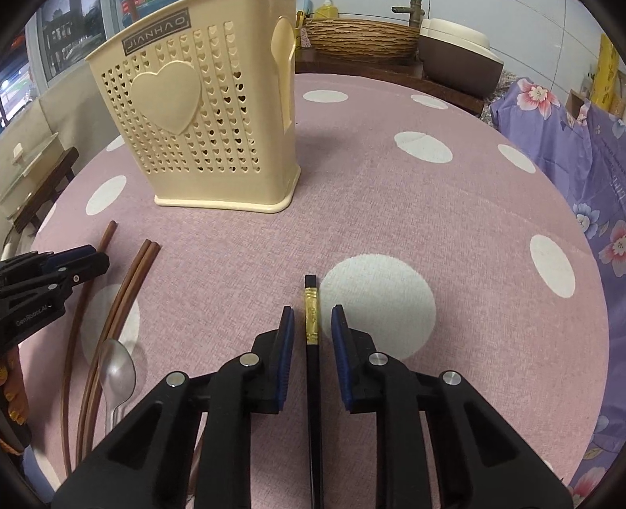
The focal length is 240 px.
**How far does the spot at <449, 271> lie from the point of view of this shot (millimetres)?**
About 144 millimetres.

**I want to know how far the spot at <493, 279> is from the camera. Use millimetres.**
I'd estimate 138 millimetres.

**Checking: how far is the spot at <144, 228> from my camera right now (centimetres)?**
17.4 centimetres or so.

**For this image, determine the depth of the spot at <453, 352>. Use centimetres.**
11.3 centimetres.

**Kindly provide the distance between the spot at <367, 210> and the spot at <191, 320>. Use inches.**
The distance is about 5.6 inches.

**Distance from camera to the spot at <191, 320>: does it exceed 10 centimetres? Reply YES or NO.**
YES

